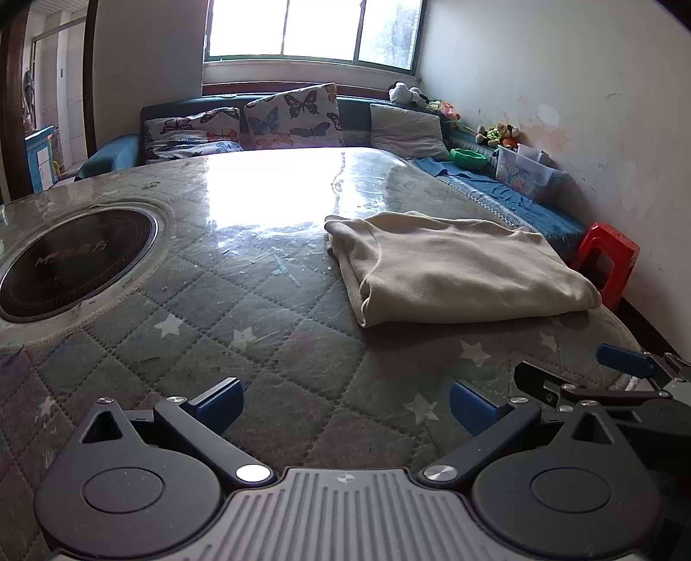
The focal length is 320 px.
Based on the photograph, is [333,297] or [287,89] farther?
[287,89]

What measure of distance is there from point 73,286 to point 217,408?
0.856 feet

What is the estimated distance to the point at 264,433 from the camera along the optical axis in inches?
6.22

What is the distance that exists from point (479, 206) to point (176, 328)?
475 mm

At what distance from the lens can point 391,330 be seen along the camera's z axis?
0.232 m

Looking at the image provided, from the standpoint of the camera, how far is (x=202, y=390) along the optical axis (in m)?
0.171

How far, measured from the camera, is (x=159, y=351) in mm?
187

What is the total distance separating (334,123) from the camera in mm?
1863

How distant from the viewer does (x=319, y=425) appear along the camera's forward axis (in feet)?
0.546

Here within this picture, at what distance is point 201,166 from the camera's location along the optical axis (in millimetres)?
503

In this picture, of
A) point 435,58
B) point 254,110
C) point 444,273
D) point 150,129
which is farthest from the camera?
point 435,58

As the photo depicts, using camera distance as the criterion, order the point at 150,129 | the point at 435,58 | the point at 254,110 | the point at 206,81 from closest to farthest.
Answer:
1. the point at 150,129
2. the point at 254,110
3. the point at 206,81
4. the point at 435,58

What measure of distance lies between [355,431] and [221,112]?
2025 mm

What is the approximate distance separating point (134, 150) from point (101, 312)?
1.715 metres

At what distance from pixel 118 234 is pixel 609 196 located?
7.146 feet

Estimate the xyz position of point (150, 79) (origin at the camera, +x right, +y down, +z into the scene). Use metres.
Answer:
(-1.258, -1.429, 1.359)

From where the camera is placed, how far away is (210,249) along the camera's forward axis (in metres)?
0.287

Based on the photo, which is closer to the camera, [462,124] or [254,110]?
[254,110]

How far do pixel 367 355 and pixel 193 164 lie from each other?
1.703ft

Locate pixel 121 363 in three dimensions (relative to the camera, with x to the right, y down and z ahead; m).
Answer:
(-0.152, 0.040, 0.174)

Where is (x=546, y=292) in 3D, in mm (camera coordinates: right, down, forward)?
(191, -11, 266)

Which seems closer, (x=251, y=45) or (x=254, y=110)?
(x=254, y=110)

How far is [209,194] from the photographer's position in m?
0.397
